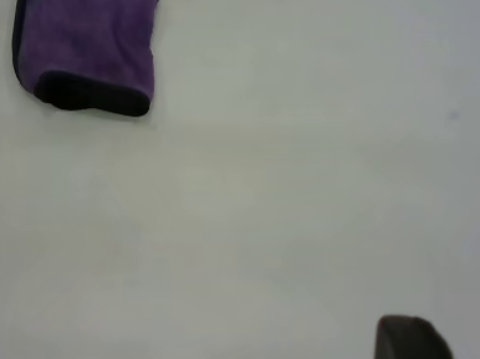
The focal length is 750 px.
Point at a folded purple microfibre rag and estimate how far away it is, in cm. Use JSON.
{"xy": [88, 44], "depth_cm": 58.7}
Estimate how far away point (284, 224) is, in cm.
51.6
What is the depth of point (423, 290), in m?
0.492
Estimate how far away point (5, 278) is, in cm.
49.6
